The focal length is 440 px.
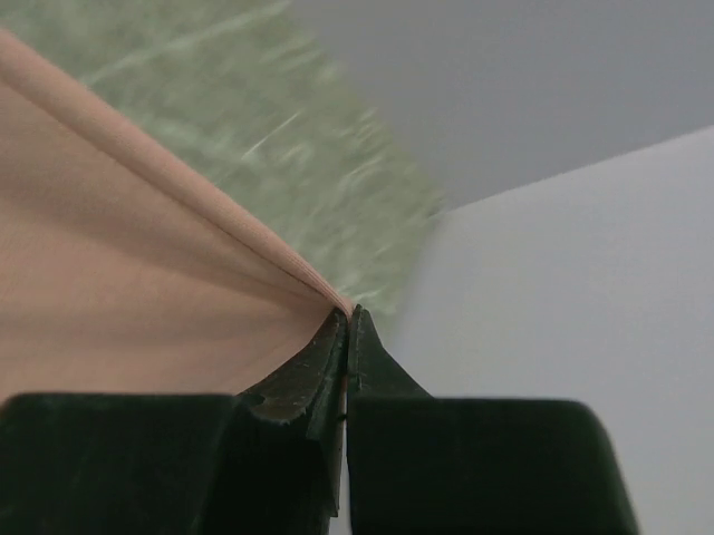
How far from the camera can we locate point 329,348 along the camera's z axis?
10.7cm

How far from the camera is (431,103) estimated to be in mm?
542

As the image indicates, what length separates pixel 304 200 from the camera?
488mm

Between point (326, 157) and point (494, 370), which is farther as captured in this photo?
point (326, 157)

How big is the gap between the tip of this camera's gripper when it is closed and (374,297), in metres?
0.388

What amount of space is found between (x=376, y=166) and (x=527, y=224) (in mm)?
206

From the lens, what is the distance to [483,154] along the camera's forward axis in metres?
0.573

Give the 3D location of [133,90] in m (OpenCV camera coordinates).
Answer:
(-0.202, -0.152, 0.378)

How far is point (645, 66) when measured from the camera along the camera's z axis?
421 millimetres

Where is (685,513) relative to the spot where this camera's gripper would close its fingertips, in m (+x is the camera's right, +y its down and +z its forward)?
(0.208, 0.139, 0.126)

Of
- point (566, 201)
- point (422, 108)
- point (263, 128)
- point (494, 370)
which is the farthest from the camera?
point (422, 108)

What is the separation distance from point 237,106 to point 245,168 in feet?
0.218

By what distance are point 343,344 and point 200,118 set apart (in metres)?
0.378

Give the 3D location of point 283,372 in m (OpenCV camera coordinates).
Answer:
(-0.017, 0.023, 0.092)

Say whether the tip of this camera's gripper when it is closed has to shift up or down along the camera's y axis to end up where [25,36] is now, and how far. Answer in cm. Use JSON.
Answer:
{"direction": "up", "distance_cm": 19.2}

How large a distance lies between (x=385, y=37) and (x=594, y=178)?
0.292m

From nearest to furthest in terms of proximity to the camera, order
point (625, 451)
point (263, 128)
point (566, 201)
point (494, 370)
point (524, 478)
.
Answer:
point (524, 478) < point (625, 451) < point (494, 370) < point (263, 128) < point (566, 201)

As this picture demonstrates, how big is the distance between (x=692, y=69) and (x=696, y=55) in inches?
0.54

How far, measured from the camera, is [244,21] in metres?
0.472

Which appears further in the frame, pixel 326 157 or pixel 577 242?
pixel 326 157

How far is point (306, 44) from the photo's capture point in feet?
1.735

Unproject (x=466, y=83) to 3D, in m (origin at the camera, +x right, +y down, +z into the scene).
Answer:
(0.117, -0.211, 0.505)

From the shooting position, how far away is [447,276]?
57.4 cm

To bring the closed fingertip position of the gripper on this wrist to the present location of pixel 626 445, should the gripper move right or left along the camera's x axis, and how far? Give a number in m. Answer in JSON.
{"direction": "right", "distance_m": 0.197}

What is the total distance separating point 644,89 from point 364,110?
0.319 m

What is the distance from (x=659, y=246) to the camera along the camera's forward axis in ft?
1.313

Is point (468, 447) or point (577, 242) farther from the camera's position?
point (577, 242)
